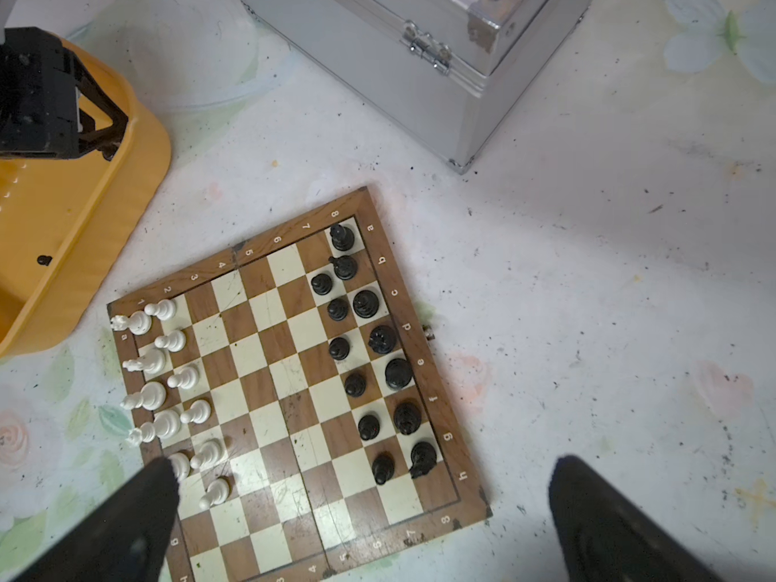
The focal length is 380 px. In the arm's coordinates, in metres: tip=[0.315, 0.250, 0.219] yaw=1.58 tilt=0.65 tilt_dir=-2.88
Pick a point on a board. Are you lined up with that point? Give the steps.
Board: pixel (307, 518)
Going straight down, the gripper lands at: (407, 375)
Error right in the image ≈ -0.073 m
Error up in the image ≈ -0.095 m
Image right, in the arm's axes = (cos(yaw), sin(yaw)) = (cos(1.58), sin(1.58)) = (-0.009, 1.000)
Image up, in the arm's axes = (-sin(yaw), cos(yaw)) = (-1.000, -0.009)
Move = error right × image right + error up × image up = -0.073 × (-0.009, 1.000) + (-0.095) × (-1.000, -0.009) = (0.096, -0.072) m
Target = tip + move = (0.315, 0.250) + (0.096, -0.072) = (0.411, 0.178) m
Length of the move = √(0.096² + (-0.072)²) = 0.120 m
Lined up (within 0.02 m)? 0.120 ≥ 0.02, so no
